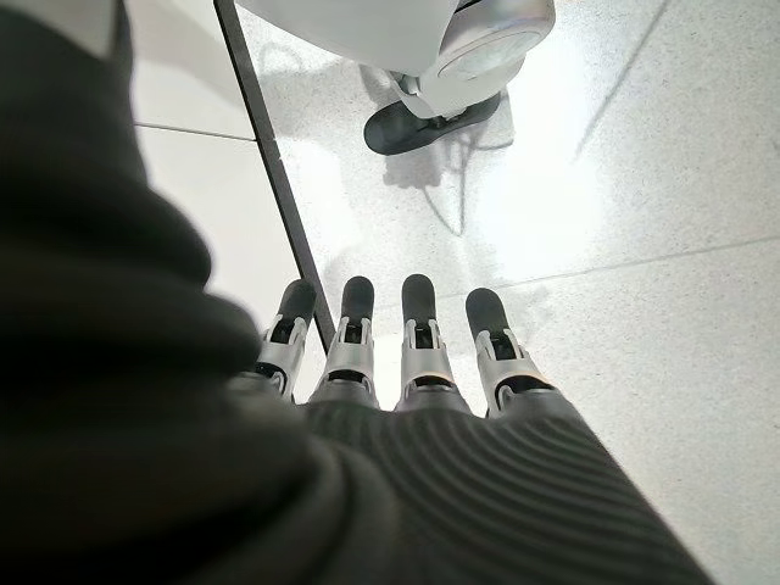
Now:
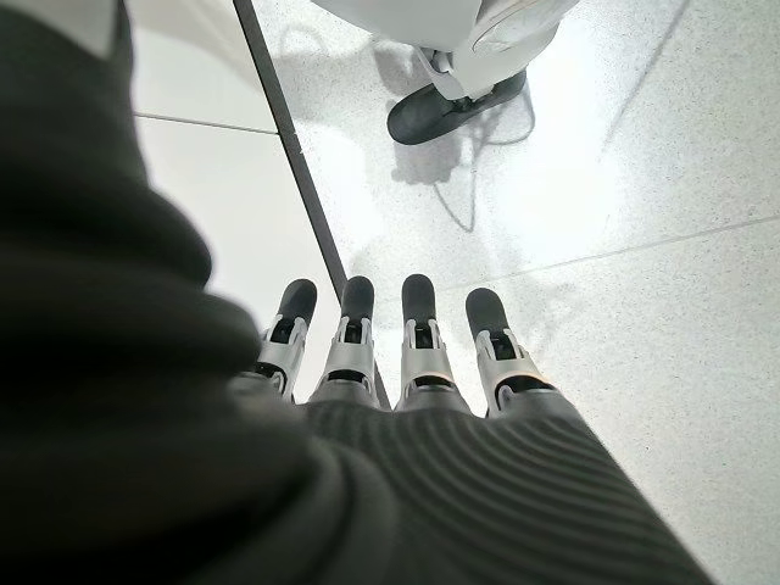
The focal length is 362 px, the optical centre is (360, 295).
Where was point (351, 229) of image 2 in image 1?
[328, 238]
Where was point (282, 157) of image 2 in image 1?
[260, 164]
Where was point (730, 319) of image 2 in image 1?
[687, 341]
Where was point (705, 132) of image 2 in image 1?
[668, 161]
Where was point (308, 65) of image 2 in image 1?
[290, 74]
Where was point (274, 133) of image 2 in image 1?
[253, 140]
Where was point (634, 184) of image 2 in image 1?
[600, 208]
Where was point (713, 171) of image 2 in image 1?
[675, 199]
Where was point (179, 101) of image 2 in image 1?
[153, 105]
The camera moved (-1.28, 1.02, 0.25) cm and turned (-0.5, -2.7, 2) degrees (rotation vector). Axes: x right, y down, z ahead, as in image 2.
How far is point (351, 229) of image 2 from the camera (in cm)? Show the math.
In image 1: (328, 238)
Lens distortion: small
With the camera's turn undone = (328, 238) rotated by (0.5, 2.7, -2) degrees = (343, 236)
Parallax in x = 343 - 351 = -8 px, too small to triangulate
Depth ≈ 58.6 cm
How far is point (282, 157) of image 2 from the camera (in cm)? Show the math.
In image 1: (260, 164)
Lens distortion: small
With the camera's turn undone = (260, 164) rotated by (0.5, 2.7, -2) degrees = (273, 165)
Parallax in x = 273 - 282 = -9 px, too small to triangulate
Depth ≈ 51.4 cm
